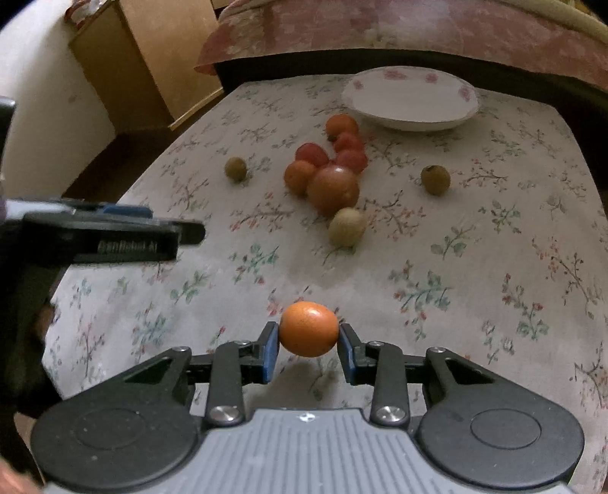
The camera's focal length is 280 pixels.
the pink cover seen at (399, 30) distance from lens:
30.0cm.
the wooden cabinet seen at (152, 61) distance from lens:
58.9cm.
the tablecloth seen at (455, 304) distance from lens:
17.1cm.
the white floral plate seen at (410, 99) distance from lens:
31.2cm.
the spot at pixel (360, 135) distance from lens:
29.4cm.
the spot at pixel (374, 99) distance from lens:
32.1cm.
